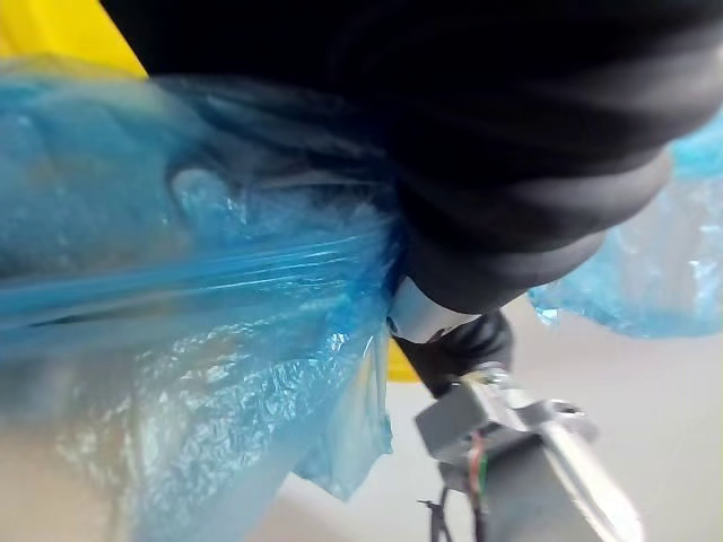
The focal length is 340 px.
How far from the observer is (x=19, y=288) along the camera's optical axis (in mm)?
138

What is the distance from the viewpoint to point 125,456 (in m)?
0.146

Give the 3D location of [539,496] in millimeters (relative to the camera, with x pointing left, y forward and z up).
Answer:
(-84, 169, -107)

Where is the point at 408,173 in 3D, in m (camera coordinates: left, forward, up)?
(-0.009, 0.084, 0.027)

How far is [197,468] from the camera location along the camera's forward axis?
0.437ft

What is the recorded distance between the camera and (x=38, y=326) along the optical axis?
0.486ft

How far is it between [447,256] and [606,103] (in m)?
0.042

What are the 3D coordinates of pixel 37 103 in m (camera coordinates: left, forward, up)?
(0.095, 0.096, 0.051)

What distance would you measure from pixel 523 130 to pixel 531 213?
0.017 meters

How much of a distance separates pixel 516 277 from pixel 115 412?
0.589 ft

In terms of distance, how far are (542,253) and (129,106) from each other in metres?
0.126

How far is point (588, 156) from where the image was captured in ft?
0.233

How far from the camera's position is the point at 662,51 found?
0.149 feet

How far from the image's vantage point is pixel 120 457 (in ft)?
0.479

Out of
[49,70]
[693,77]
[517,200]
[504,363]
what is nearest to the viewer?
[693,77]

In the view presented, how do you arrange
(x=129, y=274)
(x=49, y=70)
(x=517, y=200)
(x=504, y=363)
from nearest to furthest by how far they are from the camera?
1. (x=517, y=200)
2. (x=49, y=70)
3. (x=129, y=274)
4. (x=504, y=363)

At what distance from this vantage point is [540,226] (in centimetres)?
7.5

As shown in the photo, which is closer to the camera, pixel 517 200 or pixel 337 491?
pixel 517 200

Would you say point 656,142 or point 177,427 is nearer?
point 656,142

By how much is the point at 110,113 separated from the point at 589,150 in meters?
0.130

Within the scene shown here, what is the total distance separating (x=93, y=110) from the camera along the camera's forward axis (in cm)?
10.2

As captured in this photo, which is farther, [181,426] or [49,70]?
[181,426]

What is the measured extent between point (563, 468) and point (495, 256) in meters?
0.148
